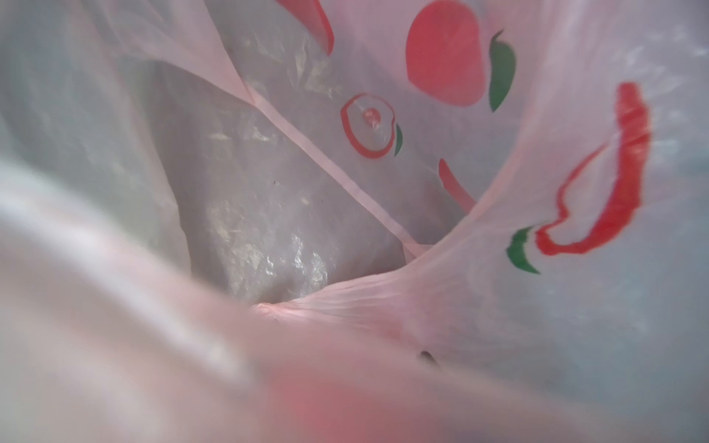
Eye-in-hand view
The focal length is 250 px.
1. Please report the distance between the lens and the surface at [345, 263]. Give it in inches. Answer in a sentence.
From where the picture was taken, the surface at [345, 263] is about 7.8 inches away.
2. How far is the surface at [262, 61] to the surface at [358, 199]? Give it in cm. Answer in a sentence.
In the real scene, the surface at [262, 61] and the surface at [358, 199] are separated by 12.5 centimetres, point to point.
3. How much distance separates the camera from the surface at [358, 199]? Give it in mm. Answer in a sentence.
The surface at [358, 199] has a depth from the camera of 205 millimetres.
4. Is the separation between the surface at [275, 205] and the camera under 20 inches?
yes
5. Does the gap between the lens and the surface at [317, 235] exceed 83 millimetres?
yes
